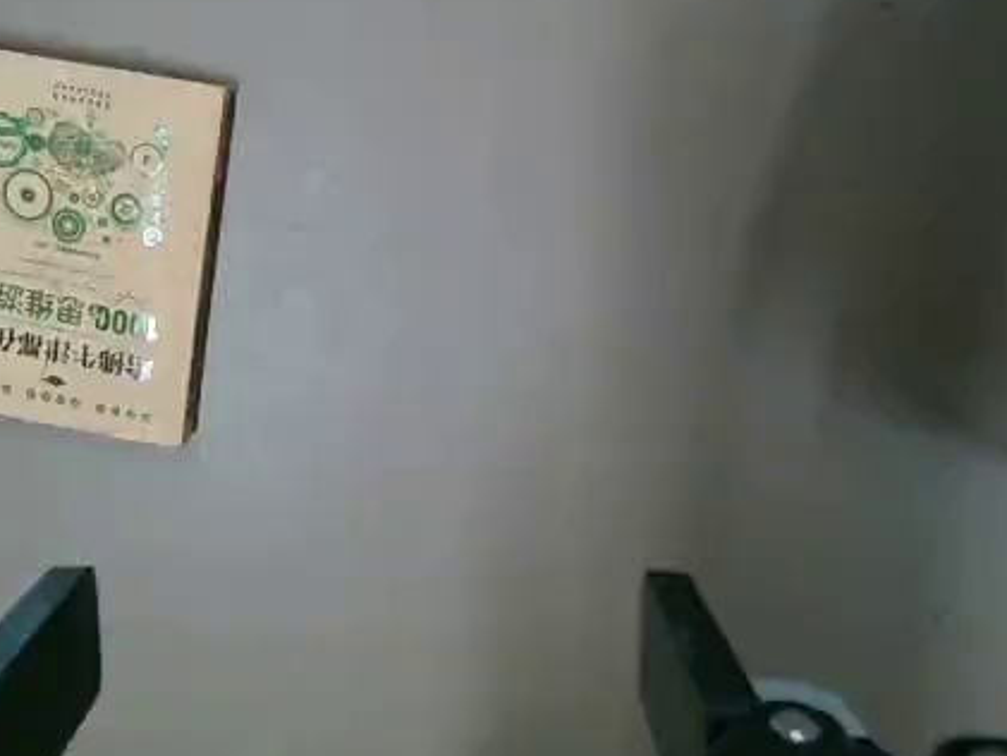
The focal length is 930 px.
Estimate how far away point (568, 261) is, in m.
0.570
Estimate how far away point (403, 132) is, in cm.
56.0
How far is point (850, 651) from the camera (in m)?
0.611
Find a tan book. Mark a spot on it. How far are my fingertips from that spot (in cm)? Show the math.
Where the fingertips would meet: at (376, 585), depth ≈ 15.6 cm
Tan book: at (77, 173), depth ≈ 55.8 cm
Ahead = object depth - fingertip depth = 55.8 - 15.6 = 40.2 cm
Right of the fingertips ≈ -20.1 cm
Down from the fingertips ≈ -11.7 cm
Total distance = √(ahead² + right² + down²) = √(40.2² + (-20.1)² + (-11.7)²) = 46.4 cm
